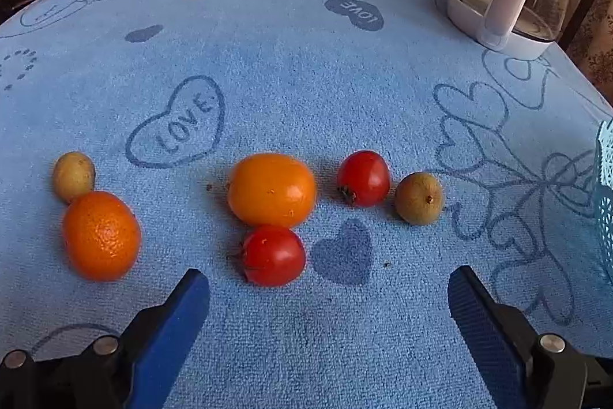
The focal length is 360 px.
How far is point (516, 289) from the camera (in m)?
0.17
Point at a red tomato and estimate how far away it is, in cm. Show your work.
Position in the image: (273, 255)
Edges: (240, 256), (305, 256)
Span in the image = 305 − 240 = 65 px
Actual span ≈ 2.7 cm
Depth = focal length × actual span ÷ span in the image = 360 × 2.7 ÷ 65 = 15.0 cm
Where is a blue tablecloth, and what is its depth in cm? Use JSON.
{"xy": [309, 72], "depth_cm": 25.8}
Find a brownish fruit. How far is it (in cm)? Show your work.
Position in the image: (418, 198)
Edges: (418, 172), (418, 225)
Span in the image = 225 − 172 = 53 px
Actual span ≈ 2.8 cm
Depth = focal length × actual span ÷ span in the image = 360 × 2.8 ÷ 53 = 19.0 cm
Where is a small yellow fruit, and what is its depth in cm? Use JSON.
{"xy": [72, 175], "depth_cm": 14.5}
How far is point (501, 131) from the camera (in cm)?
25.5
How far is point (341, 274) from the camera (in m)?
0.16
